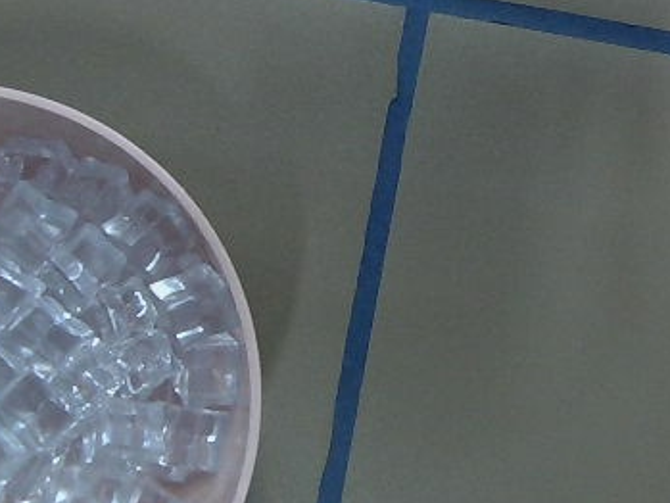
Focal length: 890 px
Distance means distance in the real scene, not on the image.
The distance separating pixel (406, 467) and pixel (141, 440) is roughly 4.6 inches.
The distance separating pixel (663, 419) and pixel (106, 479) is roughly 9.1 inches.
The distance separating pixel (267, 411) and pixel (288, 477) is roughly 1.1 inches.
